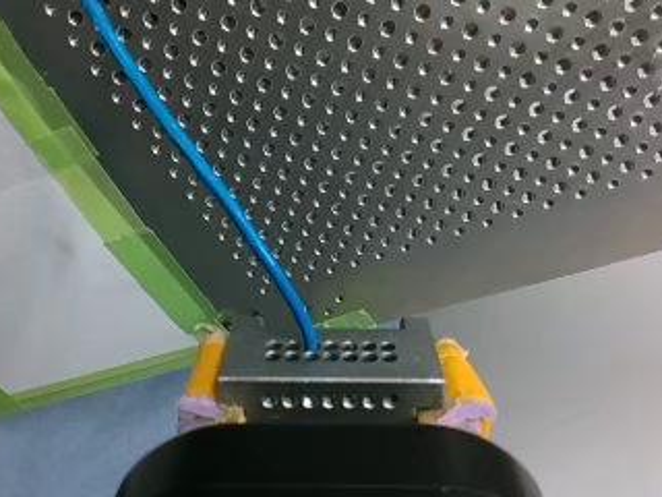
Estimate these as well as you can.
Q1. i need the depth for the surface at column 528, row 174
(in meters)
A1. Looks like 0.402m.

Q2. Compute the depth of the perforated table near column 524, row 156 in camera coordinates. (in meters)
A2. It's roughly 0.393m from the lens.

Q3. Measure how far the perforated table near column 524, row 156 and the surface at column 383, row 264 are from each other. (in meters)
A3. Just about 0.127m.

